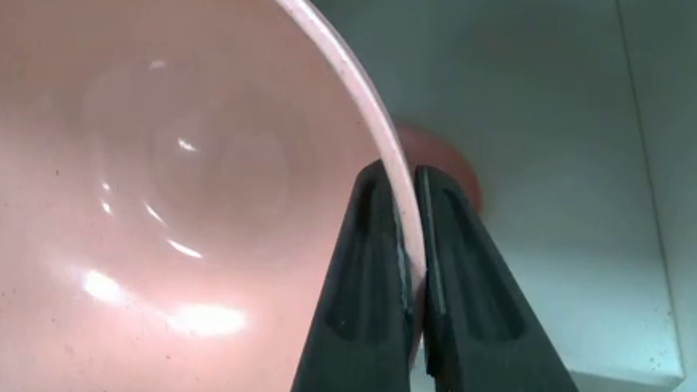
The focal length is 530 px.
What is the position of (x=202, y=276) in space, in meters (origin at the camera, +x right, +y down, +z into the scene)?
(-0.049, 0.027, 0.176)

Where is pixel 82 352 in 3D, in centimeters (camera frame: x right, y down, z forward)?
(-8.4, 5.0, 16.6)

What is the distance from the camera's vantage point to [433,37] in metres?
0.581

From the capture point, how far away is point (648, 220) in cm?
38.9

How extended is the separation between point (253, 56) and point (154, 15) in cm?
2.9

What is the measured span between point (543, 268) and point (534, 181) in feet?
0.287

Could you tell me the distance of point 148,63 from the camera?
15.6 cm

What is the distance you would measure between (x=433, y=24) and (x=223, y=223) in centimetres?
49.3

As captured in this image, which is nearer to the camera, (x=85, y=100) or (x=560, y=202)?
(x=85, y=100)

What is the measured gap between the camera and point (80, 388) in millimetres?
161

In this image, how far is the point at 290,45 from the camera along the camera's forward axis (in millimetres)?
130

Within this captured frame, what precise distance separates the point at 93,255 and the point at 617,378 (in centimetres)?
30.1

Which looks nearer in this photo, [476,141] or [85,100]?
[85,100]

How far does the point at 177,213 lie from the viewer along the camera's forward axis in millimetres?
175

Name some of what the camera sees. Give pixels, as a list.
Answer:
- red plate (443, 151)

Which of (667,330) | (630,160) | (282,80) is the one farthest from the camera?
(630,160)

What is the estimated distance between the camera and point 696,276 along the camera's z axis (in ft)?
0.985

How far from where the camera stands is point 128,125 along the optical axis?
0.549ft
